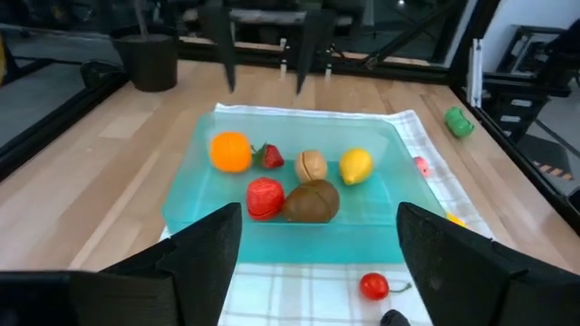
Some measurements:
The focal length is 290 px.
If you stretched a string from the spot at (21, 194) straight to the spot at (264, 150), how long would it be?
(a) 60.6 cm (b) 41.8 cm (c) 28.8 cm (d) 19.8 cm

c

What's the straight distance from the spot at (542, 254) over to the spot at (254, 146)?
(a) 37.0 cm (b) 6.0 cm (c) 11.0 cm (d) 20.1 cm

a

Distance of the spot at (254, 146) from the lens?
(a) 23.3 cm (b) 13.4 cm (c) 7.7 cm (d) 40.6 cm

d

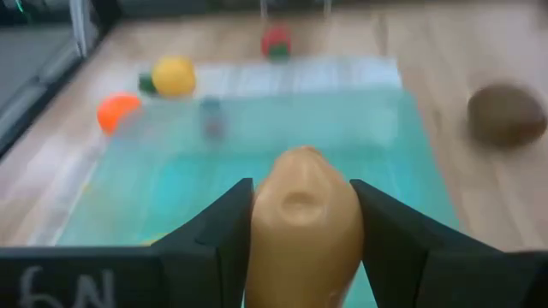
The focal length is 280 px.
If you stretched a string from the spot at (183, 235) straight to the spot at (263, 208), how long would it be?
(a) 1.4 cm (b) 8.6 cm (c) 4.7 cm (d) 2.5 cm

d

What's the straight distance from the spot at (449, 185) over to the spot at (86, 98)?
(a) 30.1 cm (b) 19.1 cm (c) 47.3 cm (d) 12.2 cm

c

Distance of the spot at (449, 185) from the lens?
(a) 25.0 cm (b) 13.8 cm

a

